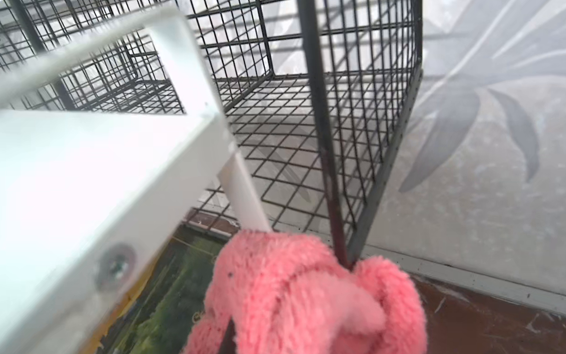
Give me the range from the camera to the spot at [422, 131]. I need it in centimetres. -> 32.1cm
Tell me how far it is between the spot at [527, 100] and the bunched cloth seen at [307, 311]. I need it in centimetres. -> 28.7cm
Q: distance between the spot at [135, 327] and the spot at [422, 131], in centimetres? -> 29.2cm
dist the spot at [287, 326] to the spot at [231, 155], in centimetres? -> 3.8cm
